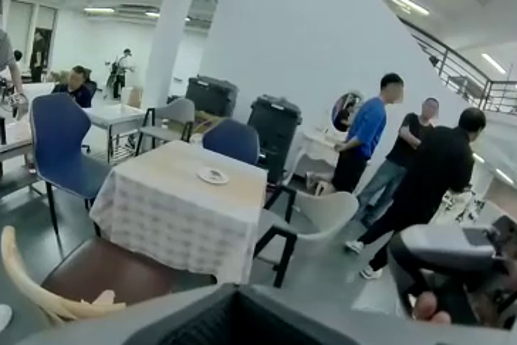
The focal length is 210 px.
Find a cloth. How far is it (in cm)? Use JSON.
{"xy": [156, 209], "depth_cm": 81.0}
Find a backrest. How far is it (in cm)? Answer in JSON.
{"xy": [61, 124], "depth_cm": 99.4}
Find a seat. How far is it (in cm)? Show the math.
Location: (232, 138)
Edge pixels: (209, 131), (259, 148)
Size in the image = sqrt((259 - 209)^2 + (148 - 131)^2) = 53 px
True size ≈ 39.6 cm
Depth = focal length * true size / size in the image = 210 * 39.6 / 53 = 156.9 cm
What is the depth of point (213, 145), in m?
1.571
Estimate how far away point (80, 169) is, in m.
1.088
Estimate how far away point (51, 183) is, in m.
0.919
